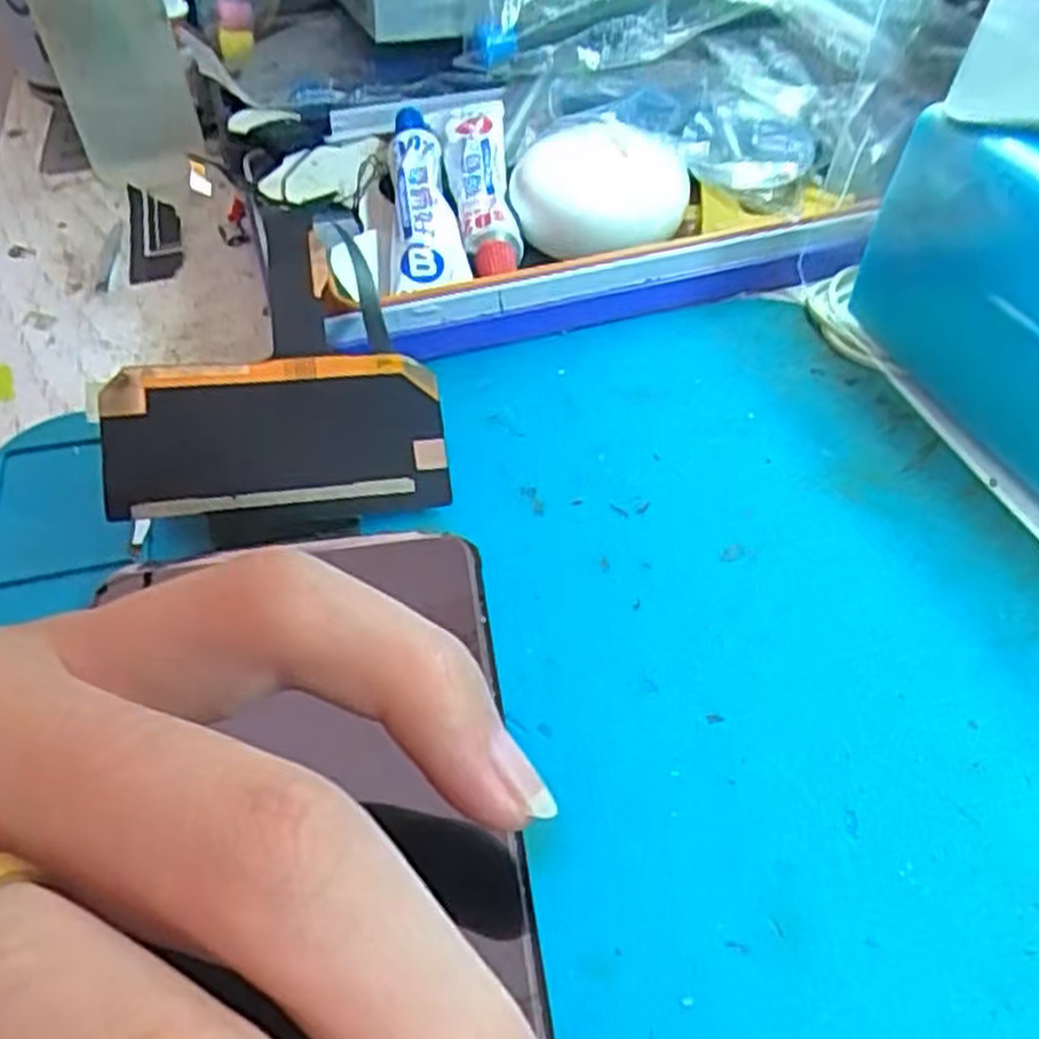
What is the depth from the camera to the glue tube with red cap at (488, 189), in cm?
24.9
